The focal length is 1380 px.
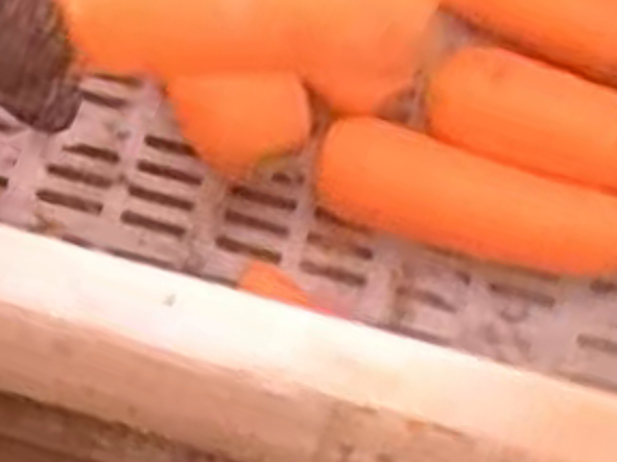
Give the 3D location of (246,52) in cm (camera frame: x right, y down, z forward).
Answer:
(-1.8, -5.0, 39.4)

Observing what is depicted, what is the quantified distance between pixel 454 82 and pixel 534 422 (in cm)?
30.9

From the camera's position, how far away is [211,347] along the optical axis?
30.3 cm

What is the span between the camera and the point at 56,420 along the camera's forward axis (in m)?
0.565

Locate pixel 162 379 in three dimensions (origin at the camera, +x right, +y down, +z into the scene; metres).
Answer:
(-0.050, 0.051, 0.473)

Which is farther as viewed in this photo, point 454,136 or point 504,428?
point 454,136

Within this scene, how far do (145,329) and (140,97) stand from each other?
0.321m

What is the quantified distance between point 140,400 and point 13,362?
0.047 meters

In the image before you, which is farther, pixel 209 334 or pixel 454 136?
pixel 454 136

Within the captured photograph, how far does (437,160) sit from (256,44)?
21.3cm

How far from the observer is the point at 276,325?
30.2 cm

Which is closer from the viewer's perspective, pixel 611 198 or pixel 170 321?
pixel 170 321

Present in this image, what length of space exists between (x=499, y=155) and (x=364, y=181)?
0.193 ft

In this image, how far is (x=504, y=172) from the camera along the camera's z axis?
58.6 cm

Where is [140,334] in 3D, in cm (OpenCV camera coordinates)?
(-3.7, 2.3, 30.3)

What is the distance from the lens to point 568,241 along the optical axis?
58.8 centimetres

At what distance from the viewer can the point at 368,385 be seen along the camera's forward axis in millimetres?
301

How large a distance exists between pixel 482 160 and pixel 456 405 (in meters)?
0.299

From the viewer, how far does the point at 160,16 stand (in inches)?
15.57

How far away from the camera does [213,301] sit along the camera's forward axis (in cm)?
30.3

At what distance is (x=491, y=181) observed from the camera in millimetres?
588
